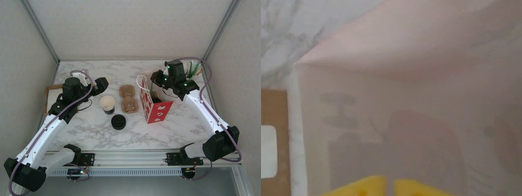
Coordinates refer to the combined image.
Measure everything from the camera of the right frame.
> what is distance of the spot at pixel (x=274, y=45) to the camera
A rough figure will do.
680 mm
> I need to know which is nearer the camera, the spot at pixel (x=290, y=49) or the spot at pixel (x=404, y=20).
the spot at pixel (x=404, y=20)
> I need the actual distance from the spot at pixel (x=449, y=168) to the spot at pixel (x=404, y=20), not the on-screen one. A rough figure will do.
92 mm
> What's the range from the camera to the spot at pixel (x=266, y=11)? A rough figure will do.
717 mm
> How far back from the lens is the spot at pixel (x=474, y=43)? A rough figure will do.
140 mm
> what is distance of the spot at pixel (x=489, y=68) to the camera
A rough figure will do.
177 mm
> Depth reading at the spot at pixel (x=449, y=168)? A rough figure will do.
181 mm
